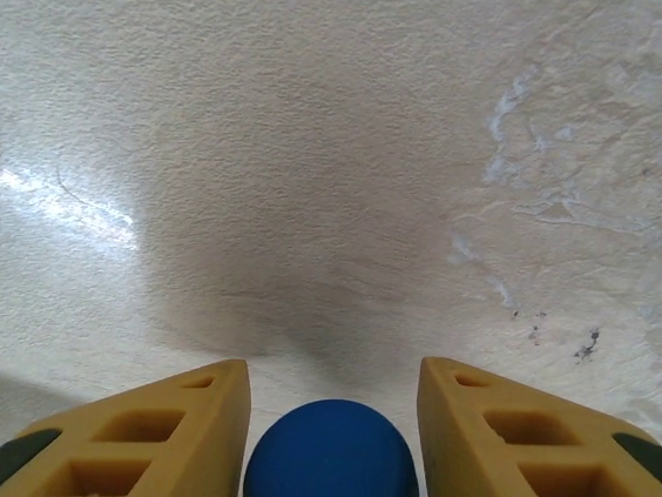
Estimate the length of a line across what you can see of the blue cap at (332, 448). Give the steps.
Actual size ≈ 2.5 cm
Edge pixels: (255, 448), (407, 448)
Size in pixels = 407 - 255 = 152 px
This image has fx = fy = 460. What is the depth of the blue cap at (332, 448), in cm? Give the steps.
Depth = focal length · actual size / size in pixels = 460 · 2.5 / 152 = 7.6 cm
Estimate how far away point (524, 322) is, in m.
0.106
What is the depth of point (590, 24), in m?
0.075
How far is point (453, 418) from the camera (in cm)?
6.9
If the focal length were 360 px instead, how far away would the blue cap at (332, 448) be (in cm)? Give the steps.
Depth = focal length · actual size / size in pixels = 360 · 2.5 / 152 = 5.9 cm
